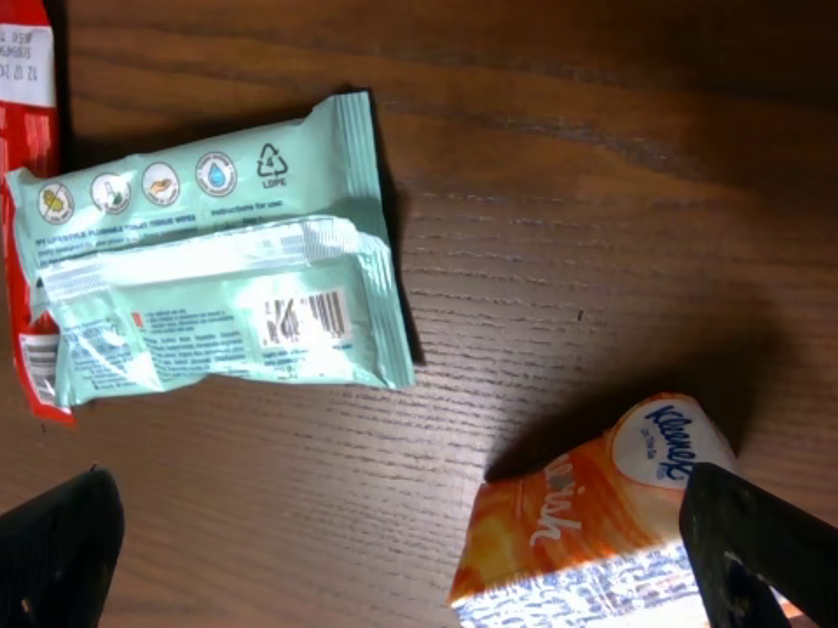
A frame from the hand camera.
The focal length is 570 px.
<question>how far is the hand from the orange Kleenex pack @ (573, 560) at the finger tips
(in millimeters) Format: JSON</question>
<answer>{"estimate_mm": 54}</answer>
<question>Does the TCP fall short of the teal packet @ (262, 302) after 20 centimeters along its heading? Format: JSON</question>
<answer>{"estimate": false}</answer>
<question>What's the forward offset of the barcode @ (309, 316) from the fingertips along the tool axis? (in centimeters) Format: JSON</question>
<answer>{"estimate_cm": 8.0}</answer>
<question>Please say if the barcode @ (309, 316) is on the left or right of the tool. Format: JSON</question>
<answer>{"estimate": "left"}</answer>
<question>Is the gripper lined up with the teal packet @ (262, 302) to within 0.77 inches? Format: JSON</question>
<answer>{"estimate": false}</answer>
